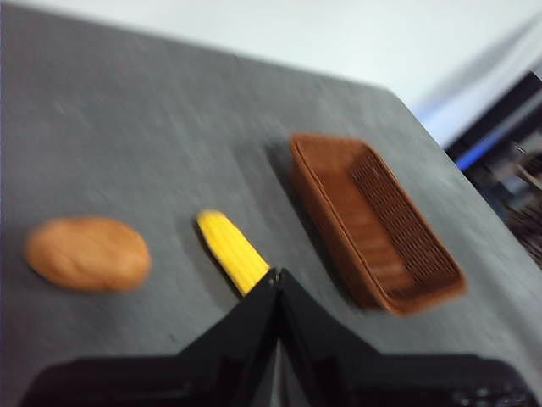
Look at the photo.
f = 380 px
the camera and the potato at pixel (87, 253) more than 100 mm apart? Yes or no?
yes
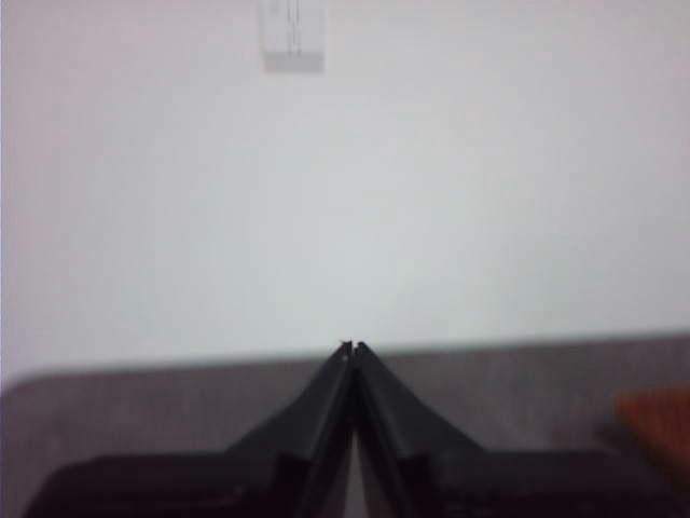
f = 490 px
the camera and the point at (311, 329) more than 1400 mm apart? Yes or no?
no
